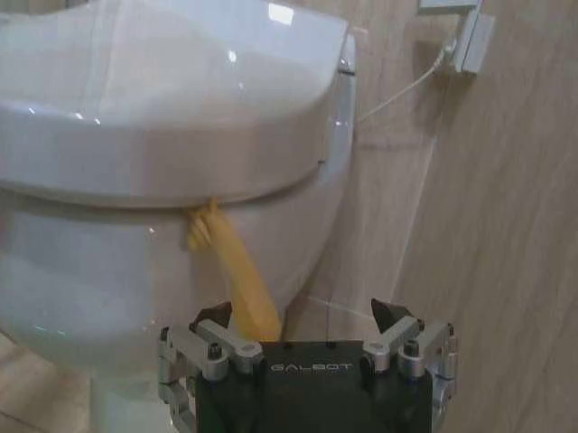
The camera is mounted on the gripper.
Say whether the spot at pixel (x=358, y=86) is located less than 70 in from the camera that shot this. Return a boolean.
True
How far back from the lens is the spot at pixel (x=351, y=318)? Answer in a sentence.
Looking through the camera, the spot at pixel (x=351, y=318) is about 784 mm away.
